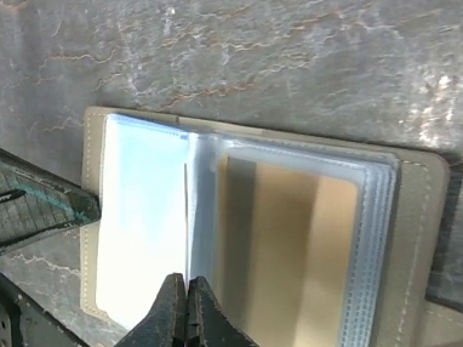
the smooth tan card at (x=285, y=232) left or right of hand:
right
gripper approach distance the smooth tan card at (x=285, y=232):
1.7 centimetres
